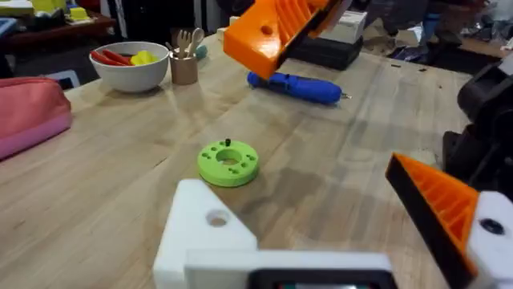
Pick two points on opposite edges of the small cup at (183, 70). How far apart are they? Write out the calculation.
Real size ≈ 5.8 cm
Endpoints: (183, 58), (183, 84)
Size in pixels = 84 - 58 = 26 px
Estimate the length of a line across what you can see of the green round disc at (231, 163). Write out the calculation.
Real size ≈ 8.5 cm
Endpoints: (198, 163), (258, 163)
Size in pixels = 258 - 198 = 60 px
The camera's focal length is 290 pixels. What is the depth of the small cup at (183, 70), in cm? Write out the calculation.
Distance from the camera = focal length × real size / size in pixels = 290 × 5.8 / 26 = 64.7 cm
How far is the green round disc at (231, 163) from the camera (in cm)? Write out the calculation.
Distance from the camera = focal length × real size / size in pixels = 290 × 8.5 / 60 = 41.1 cm
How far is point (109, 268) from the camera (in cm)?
29.9
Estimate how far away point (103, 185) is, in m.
0.393
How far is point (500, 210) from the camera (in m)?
0.145
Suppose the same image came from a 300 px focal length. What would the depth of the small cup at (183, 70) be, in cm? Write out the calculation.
Distance from the camera = focal length × real size / size in pixels = 300 × 5.8 / 26 = 66.9 cm
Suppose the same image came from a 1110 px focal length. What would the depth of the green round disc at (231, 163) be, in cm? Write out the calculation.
Distance from the camera = focal length × real size / size in pixels = 1110 × 8.5 / 60 = 157.2 cm
